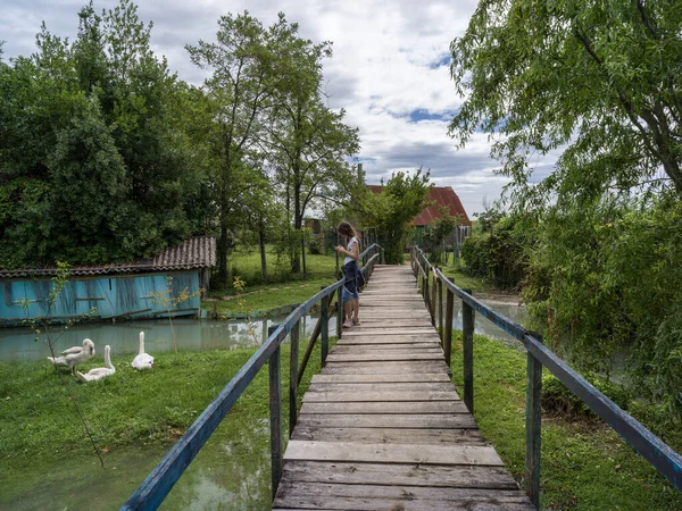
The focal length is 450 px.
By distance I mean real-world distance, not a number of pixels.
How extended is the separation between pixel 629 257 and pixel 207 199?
1744cm

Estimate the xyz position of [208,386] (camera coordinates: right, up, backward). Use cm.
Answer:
(-220, -219, -746)

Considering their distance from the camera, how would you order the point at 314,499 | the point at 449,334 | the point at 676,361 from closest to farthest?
the point at 314,499
the point at 676,361
the point at 449,334

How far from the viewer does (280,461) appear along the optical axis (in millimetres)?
2598

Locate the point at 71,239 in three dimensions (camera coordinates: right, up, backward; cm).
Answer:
(-925, 56, -1536)

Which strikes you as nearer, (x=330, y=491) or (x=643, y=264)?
(x=330, y=491)

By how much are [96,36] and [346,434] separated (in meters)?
19.4

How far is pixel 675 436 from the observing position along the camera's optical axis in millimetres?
4598

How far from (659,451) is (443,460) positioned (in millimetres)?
1551

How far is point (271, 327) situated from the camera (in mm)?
2875

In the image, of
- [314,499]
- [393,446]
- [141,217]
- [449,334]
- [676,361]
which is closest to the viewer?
[314,499]

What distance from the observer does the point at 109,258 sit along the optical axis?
15.6 meters

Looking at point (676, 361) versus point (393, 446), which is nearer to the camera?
point (393, 446)

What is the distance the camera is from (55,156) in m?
14.5

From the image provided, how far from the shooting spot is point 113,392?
7.37m

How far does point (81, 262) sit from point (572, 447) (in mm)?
15451

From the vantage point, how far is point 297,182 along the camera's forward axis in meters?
24.5

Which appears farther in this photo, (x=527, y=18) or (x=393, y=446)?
(x=527, y=18)

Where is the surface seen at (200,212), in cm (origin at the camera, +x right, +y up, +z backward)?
(-585, 178, -1869)

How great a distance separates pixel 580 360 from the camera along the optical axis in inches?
221

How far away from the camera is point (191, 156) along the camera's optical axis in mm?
17750

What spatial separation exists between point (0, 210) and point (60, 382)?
32.8ft

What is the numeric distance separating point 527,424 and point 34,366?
34.1ft
